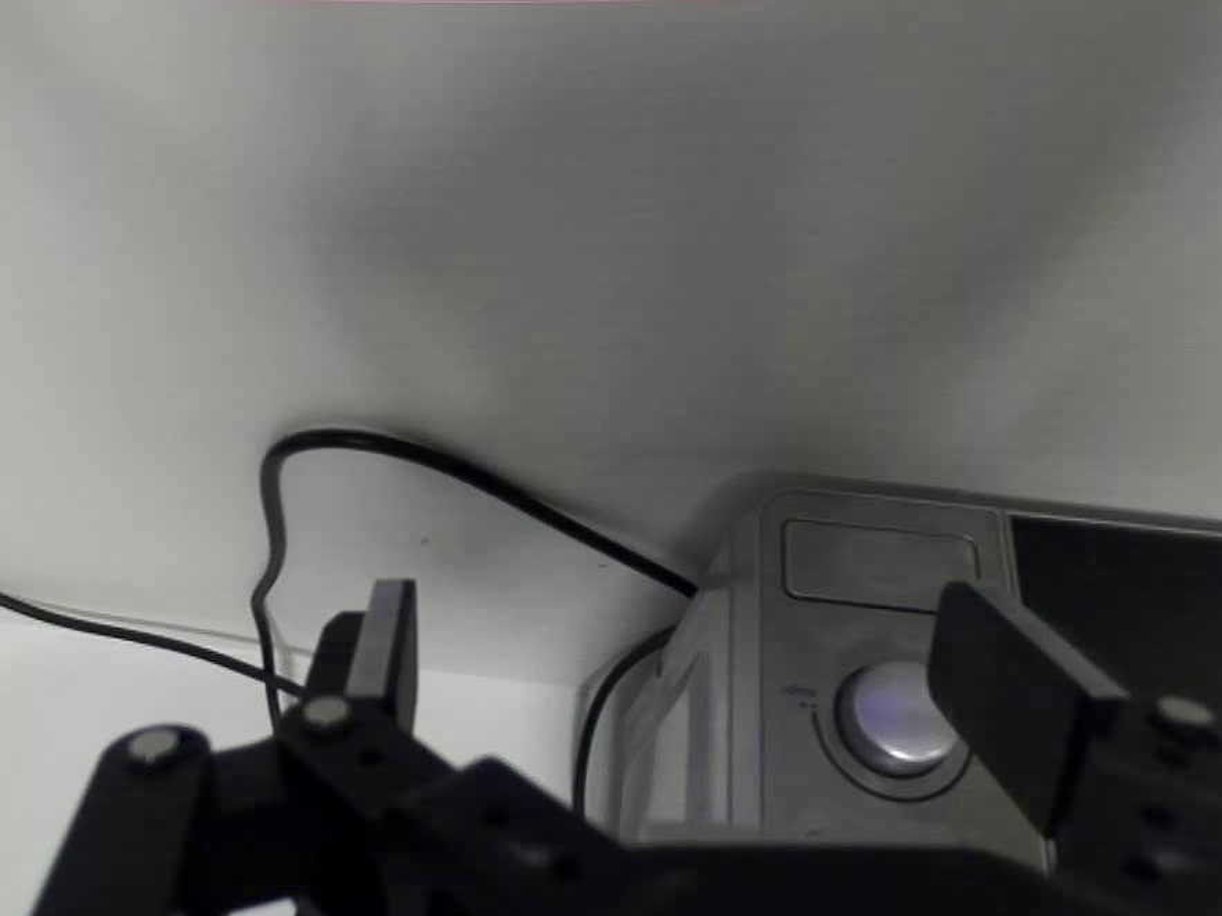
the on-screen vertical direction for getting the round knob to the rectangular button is up
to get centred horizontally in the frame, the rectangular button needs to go left.
